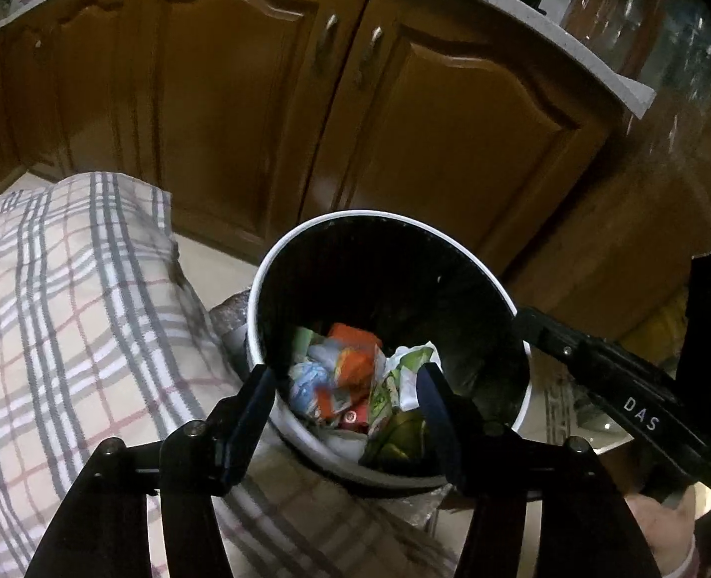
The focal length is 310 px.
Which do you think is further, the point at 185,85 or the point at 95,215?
the point at 185,85

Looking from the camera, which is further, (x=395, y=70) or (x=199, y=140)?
(x=199, y=140)

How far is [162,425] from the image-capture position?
12.3 cm

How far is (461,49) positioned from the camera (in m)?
0.336

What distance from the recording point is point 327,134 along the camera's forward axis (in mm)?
491

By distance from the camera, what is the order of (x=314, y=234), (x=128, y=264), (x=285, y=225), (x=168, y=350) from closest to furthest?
(x=168, y=350) < (x=128, y=264) < (x=314, y=234) < (x=285, y=225)

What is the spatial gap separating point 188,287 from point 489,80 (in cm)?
48.3

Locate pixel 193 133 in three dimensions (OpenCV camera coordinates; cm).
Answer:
(-33.4, -32.7, 52.1)

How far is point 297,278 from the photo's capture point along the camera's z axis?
0.226m

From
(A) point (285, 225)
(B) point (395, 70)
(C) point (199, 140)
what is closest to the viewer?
(B) point (395, 70)

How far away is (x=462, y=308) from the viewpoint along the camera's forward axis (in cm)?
26.4

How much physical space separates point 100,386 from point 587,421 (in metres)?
1.215

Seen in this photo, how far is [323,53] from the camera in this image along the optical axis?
0.378 metres

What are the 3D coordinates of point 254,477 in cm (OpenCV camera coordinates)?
(-4.7, 9.0, 12.2)

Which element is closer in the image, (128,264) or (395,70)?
(128,264)

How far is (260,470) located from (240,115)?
1.873 feet

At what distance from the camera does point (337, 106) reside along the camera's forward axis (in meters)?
0.448

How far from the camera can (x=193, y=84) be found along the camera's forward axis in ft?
1.434

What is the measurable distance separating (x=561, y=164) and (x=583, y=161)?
0.153ft

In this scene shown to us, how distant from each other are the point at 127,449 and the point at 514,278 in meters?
0.774

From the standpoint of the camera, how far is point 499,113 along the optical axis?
394 millimetres

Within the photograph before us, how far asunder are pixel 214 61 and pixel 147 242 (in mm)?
436

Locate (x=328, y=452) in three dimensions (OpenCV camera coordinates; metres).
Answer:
(-0.012, 0.075, 0.127)
